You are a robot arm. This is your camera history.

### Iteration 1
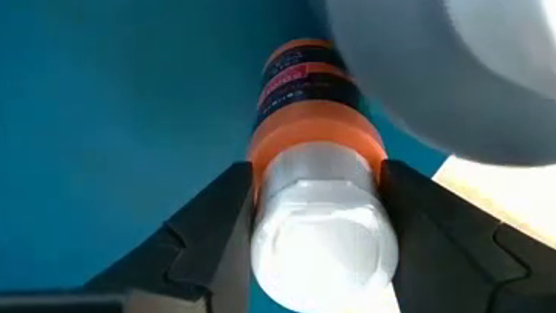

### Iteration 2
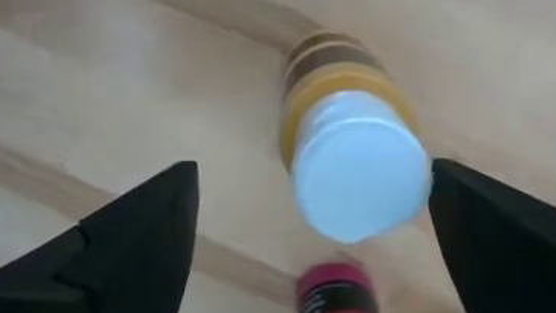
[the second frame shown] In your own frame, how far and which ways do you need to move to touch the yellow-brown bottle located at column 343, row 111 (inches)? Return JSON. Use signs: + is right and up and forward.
{"right_in": 0.1, "up_in": 0.7, "forward_in": -0.1}
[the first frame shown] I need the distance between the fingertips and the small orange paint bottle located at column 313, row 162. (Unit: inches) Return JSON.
{"result_in": 0.6}
